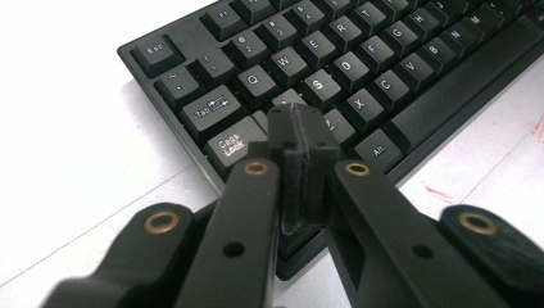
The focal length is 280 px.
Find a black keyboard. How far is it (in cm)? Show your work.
Pixel: (399, 64)
Edge pixels: (148, 96), (494, 96)
Size in the image = 494 − 148 = 346 px
Physical size ≈ 17.0 cm
Depth = focal length × physical size ÷ size in the image = 280 × 17.0 ÷ 346 = 13.8 cm
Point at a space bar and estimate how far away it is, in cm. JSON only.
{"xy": [418, 121], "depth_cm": 12.7}
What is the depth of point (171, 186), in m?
0.12
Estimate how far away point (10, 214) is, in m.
0.11
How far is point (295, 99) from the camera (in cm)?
12.4
